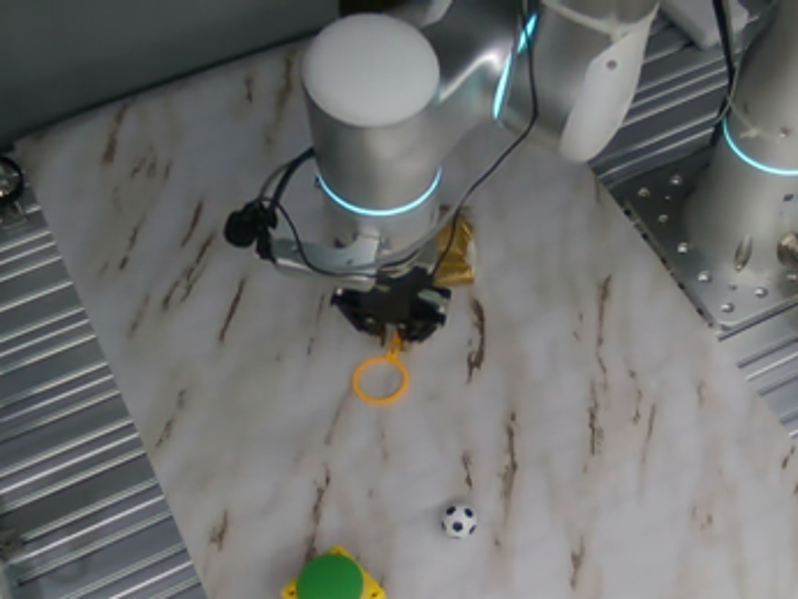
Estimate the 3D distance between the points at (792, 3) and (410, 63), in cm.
39.1
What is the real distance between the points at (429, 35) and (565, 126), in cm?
13.3
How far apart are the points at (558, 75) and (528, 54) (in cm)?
2.9
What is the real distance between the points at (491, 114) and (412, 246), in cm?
13.8
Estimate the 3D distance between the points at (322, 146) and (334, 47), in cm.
9.9
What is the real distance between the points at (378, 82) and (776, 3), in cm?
42.8
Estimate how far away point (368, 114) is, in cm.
73.7
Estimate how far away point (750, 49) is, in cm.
102.0
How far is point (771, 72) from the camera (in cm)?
99.7
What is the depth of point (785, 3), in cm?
93.3
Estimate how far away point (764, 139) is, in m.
1.06
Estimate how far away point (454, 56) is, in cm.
76.6
